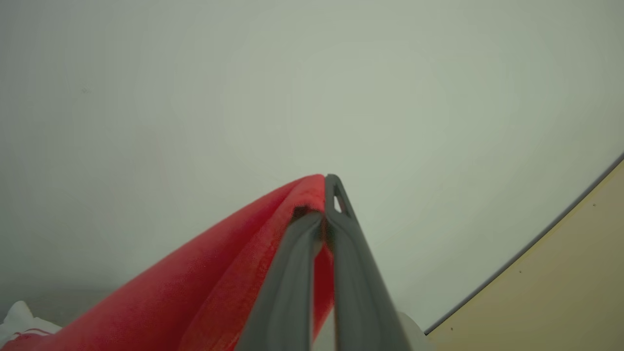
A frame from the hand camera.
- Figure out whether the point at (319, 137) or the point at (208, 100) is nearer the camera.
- the point at (208, 100)
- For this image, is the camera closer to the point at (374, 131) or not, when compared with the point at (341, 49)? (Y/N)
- N
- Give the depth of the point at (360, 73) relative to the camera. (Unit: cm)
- 36.4 cm
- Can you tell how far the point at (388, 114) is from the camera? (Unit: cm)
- 41.4 cm
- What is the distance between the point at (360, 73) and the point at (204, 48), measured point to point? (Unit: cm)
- 21.9 cm
